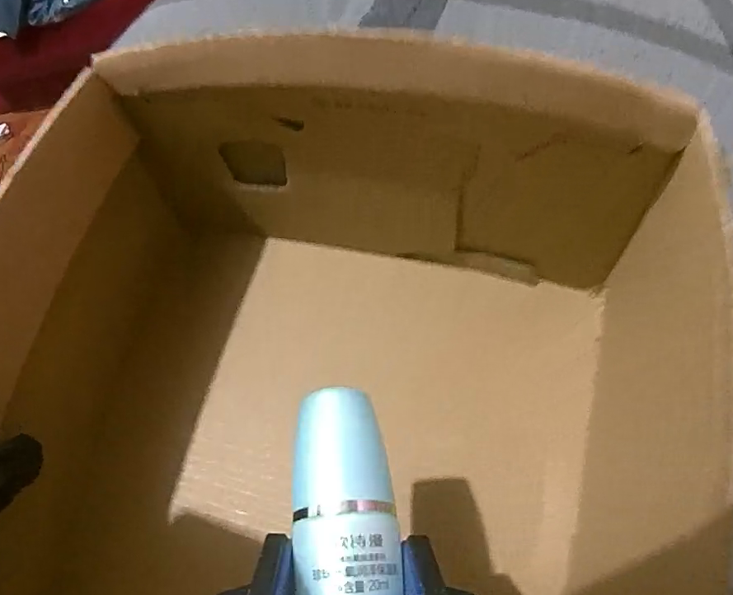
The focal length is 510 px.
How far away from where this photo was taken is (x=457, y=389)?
0.200 metres

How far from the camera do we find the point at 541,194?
0.179 m

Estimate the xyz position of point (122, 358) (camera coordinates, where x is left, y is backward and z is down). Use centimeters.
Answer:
(11.2, -21.4, 2.4)

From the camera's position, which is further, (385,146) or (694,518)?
(385,146)

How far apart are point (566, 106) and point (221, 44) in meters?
0.111

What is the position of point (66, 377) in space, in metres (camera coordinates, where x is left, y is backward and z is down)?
(0.119, -0.174, 0.026)

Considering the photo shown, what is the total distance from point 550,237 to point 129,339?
18.9 cm

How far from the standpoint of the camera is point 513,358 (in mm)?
205

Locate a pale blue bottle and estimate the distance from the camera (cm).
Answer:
[345,557], 10.1 cm

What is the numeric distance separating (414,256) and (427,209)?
0.032 metres

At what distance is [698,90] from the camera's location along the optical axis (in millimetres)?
292

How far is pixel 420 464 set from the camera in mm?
187

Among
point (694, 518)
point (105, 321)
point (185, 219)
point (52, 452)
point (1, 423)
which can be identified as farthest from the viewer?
point (185, 219)

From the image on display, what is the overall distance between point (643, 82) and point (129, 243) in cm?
20.4

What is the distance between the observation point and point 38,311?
15.4 centimetres

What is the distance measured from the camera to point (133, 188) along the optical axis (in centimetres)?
20.1

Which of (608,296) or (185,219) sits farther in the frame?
(185,219)

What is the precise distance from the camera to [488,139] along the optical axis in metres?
0.163
